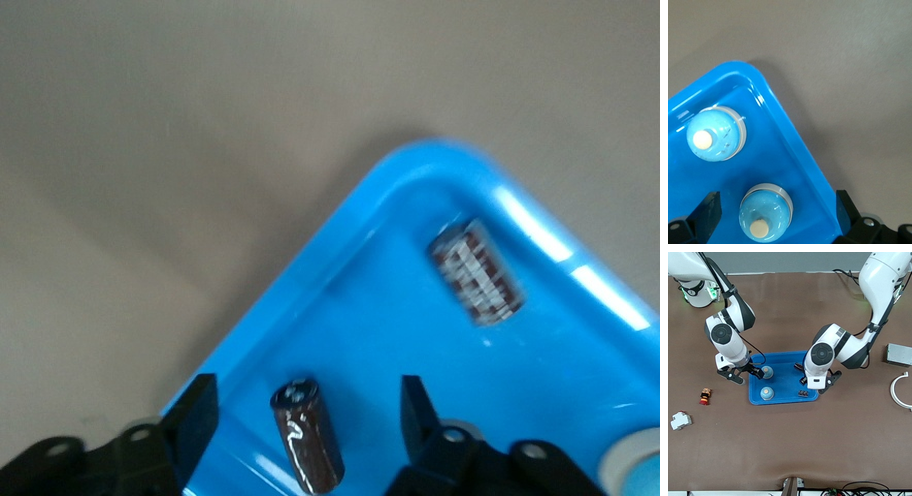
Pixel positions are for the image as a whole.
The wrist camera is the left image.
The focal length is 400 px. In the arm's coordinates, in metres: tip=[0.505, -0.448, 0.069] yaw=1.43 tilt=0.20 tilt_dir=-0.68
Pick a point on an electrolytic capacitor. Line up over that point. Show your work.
Electrolytic capacitor: at (307, 435)
Going straight down, the gripper lands at: (327, 328)
Error right in the image ≈ -0.011 m
Error up in the image ≈ -0.057 m
Image right, in the arm's axes = (cos(yaw), sin(yaw)) = (cos(1.43), sin(1.43)) = (0.140, 0.990)
Image up, in the arm's axes = (-sin(yaw), cos(yaw)) = (-0.990, 0.140)
Move = error right * image right + error up * image up = -0.011 * (0.140, 0.990) + (-0.057) * (-0.990, 0.140) = (0.055, -0.019) m
Target = tip + move = (0.505, -0.448) + (0.055, -0.019) = (0.560, -0.467) m
Distance to move = sqrt(0.055^2 + (-0.019)^2) = 0.058 m
Lined up already (within 0.02 m)? 0.058 >= 0.02, so no
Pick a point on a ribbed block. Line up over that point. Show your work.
Ribbed block: at (477, 271)
Going straight down, the gripper lands at: (327, 328)
Error right in the image ≈ 0.075 m
Error up in the image ≈ 0.044 m
Image right, in the arm's axes = (cos(yaw), sin(yaw)) = (cos(1.43), sin(1.43)) = (0.140, 0.990)
Image up, in the arm's axes = (-sin(yaw), cos(yaw)) = (-0.990, 0.140)
Move = error right * image right + error up * image up = 0.075 * (0.140, 0.990) + 0.044 * (-0.990, 0.140) = (-0.033, 0.080) m
Target = tip + move = (0.505, -0.448) + (-0.033, 0.080) = (0.472, -0.368) m
Distance to move = sqrt((-0.033)^2 + 0.080^2) = 0.087 m
Lined up already (within 0.02 m)? 0.087 >= 0.02, so no
